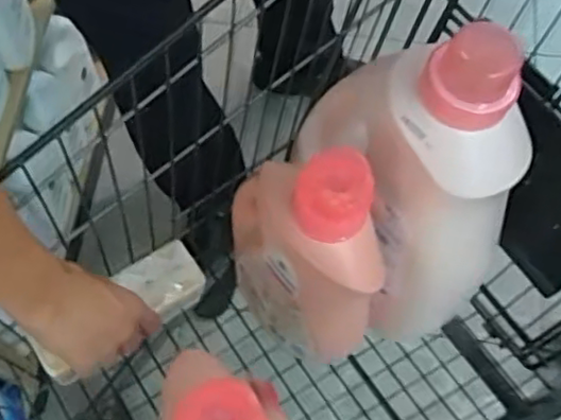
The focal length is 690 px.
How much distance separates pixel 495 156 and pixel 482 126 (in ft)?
0.099

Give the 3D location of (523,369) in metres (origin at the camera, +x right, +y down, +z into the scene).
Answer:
(0.262, 0.173, 0.762)

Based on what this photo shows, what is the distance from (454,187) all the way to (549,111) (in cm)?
14.0

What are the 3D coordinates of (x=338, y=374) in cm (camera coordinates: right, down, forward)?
(6.1, 17.6, 74.0)

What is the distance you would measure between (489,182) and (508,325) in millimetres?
282

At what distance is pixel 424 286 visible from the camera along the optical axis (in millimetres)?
621

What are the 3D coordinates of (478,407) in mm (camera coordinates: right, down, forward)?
(209, 209, 742)

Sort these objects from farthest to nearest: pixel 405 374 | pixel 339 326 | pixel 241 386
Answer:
pixel 405 374, pixel 339 326, pixel 241 386

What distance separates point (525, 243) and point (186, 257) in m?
0.321

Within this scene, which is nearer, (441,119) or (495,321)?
(441,119)

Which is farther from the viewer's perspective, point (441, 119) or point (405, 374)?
point (405, 374)

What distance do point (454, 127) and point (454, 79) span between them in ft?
0.115

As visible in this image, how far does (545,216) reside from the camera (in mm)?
632

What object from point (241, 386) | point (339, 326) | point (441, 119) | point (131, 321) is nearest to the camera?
point (241, 386)

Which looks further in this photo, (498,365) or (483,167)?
(498,365)

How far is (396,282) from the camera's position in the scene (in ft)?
2.025

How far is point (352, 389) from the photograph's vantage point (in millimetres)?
737

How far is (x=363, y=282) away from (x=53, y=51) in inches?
26.58

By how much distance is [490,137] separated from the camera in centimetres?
52.0

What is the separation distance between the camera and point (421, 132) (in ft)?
1.686

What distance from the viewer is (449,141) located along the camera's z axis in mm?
513

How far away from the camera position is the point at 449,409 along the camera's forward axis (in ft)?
2.395

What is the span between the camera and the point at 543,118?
60.2 cm
